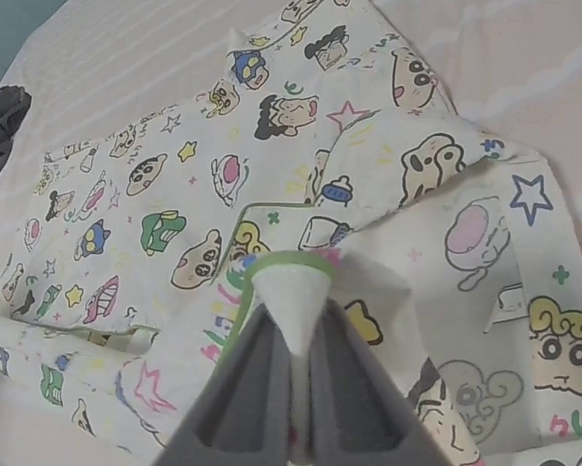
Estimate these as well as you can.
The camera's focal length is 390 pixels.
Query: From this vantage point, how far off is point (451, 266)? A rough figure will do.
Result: Around 0.20 meters
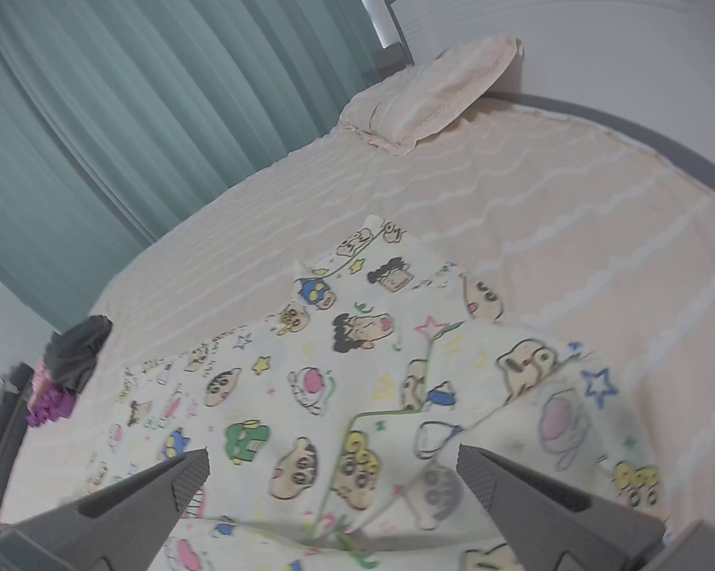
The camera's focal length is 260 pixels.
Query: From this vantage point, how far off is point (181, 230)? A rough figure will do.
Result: Around 1.01 meters
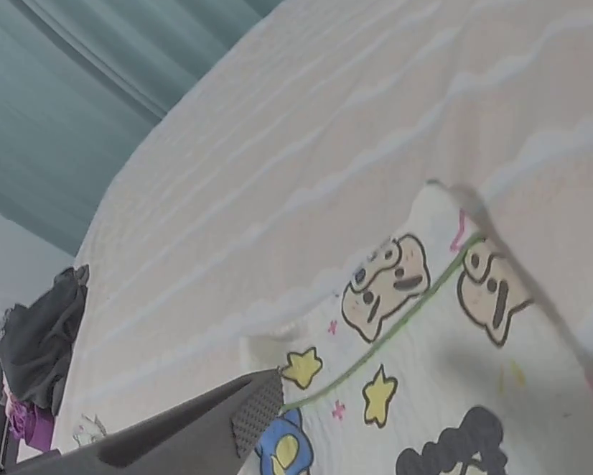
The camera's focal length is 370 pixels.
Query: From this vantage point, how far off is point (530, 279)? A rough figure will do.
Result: Around 0.11 meters
